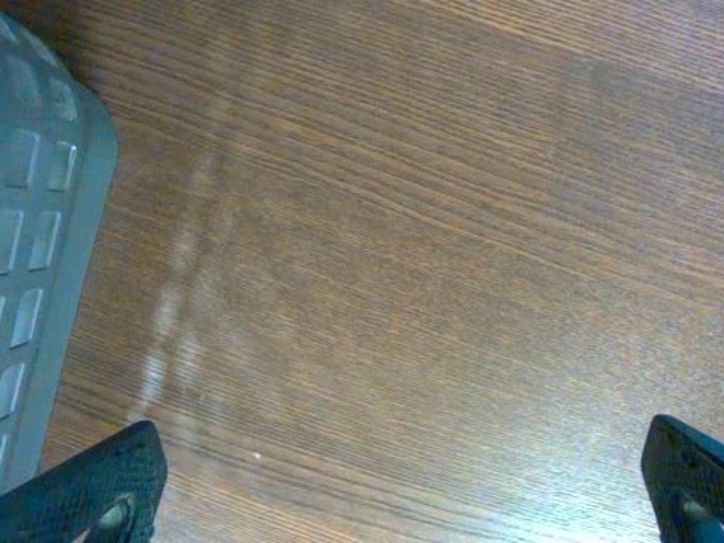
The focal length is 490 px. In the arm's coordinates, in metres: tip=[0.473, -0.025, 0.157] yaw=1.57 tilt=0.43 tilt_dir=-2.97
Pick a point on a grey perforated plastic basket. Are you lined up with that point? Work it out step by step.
Grey perforated plastic basket: pixel (18, 128)
Going straight down, the gripper lands at: (427, 325)
Error right in the image ≈ -0.152 m
Error up in the image ≈ 0.083 m
Image right, in the arm's axes = (cos(yaw), sin(yaw)) = (cos(1.57), sin(1.57)) = (0.001, 1.000)
Image up, in the arm's axes = (-sin(yaw), cos(yaw)) = (-1.000, 0.001)
Move = error right * image right + error up * image up = -0.152 * (0.001, 1.000) + 0.083 * (-1.000, 0.001) = (-0.083, -0.152) m
Target = tip + move = (0.473, -0.025) + (-0.083, -0.152) = (0.390, -0.177) m
Length of the move = sqrt((-0.083)^2 + (-0.152)^2) = 0.173 m
Lined up (within 0.02 m)? 0.173 >= 0.02, so no
